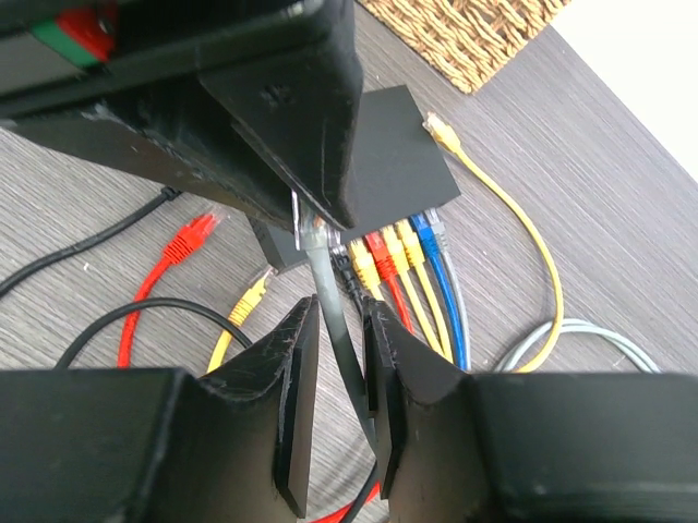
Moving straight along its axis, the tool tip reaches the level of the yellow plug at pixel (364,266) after 10 cm.
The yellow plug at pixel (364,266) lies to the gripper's right.
